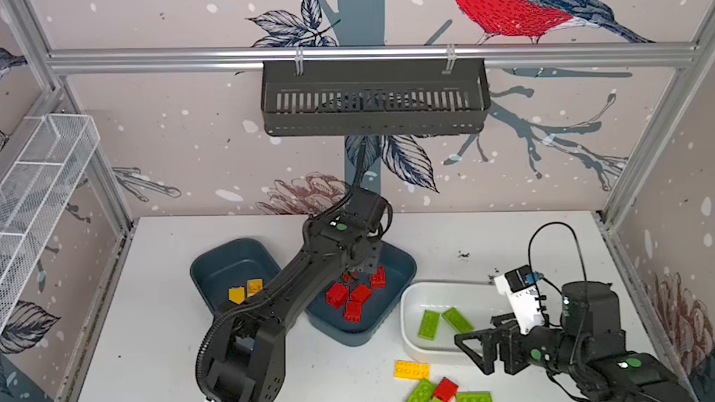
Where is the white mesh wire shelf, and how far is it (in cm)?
(7, 238), 78.8 cm
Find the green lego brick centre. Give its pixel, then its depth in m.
(421, 396), 0.941 m
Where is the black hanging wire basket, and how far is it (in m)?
(449, 95), 0.974 m
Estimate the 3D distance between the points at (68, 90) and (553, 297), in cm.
108.3
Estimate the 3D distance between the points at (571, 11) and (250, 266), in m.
0.809
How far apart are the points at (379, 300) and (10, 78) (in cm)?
78.0
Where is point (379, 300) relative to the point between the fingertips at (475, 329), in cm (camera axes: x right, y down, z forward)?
-13.8, -3.1, 21.0
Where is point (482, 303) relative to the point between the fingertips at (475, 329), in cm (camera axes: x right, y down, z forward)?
7.9, -2.2, 24.5
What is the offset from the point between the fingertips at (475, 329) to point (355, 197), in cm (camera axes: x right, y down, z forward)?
-19.3, -21.5, 1.6
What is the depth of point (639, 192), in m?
1.190
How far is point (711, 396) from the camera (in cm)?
95.2
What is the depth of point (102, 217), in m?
1.218
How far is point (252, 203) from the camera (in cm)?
126.9
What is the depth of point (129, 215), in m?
1.284
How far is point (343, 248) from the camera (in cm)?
75.2
